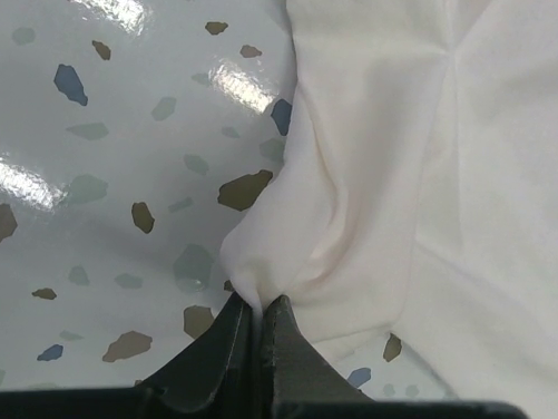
The estimated depth of point column 55, row 138 from the camera is one hundred seventy millimetres.
Comparing point column 549, row 349 and point column 285, row 217, the more distant object is point column 549, row 349.
The z-distance from the camera to point column 313, row 294 is one hundred sixty-eight millimetres.
